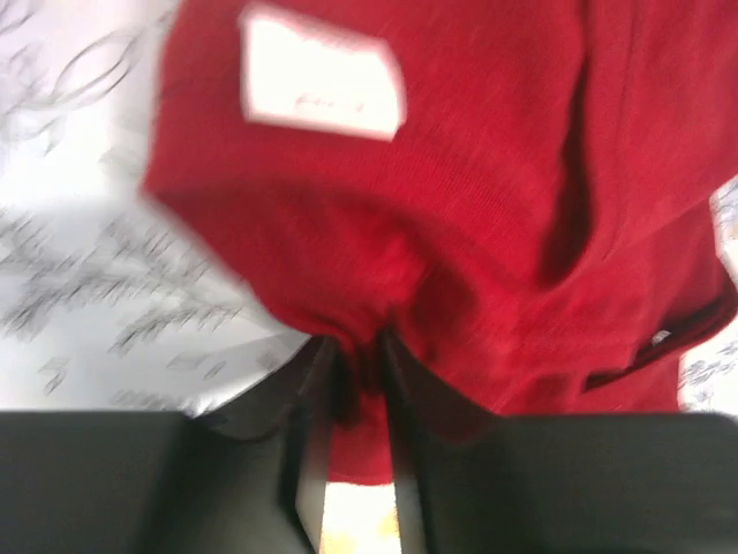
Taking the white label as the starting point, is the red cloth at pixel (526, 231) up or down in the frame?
down
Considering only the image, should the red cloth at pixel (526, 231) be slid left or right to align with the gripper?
left
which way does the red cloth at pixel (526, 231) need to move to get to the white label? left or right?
left
